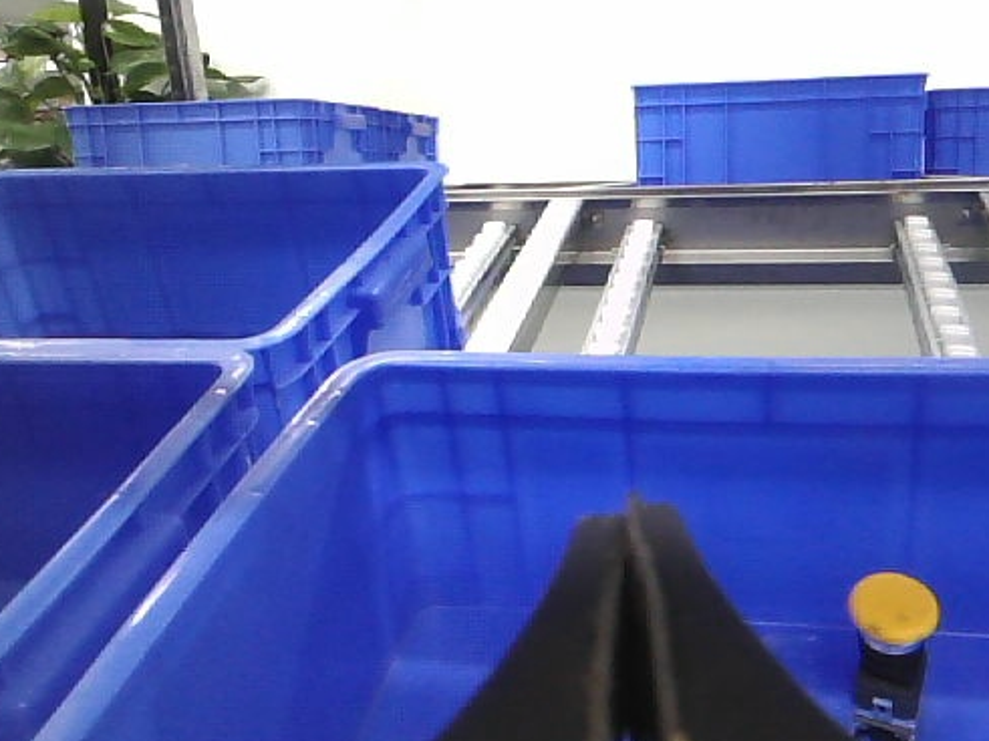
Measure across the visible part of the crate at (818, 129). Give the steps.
Actual size ≈ 38.1 cm
Edges: (637, 137), (922, 126)
Size in pixels = √((922 − 637)² + (137 − 126)²) = 285 px
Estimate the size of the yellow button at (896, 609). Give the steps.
Actual size ≈ 3.8 cm
Edges: (849, 609), (939, 609)
Size in pixels = 939 − 849 = 90 px
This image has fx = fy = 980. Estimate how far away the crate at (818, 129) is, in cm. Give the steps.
Depth = focal length × actual size ÷ size in pixels = 980 × 38.1 ÷ 285 = 131.0 cm
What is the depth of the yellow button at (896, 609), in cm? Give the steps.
Depth = focal length × actual size ÷ size in pixels = 980 × 3.8 ÷ 90 = 41.4 cm
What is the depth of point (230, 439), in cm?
47.2
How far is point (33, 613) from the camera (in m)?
0.361
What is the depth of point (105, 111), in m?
1.497
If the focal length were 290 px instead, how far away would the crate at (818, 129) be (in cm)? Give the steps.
Depth = focal length × actual size ÷ size in pixels = 290 × 38.1 ÷ 285 = 38.8 cm
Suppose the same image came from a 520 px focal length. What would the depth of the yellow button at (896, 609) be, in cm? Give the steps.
Depth = focal length × actual size ÷ size in pixels = 520 × 3.8 ÷ 90 = 22.0 cm
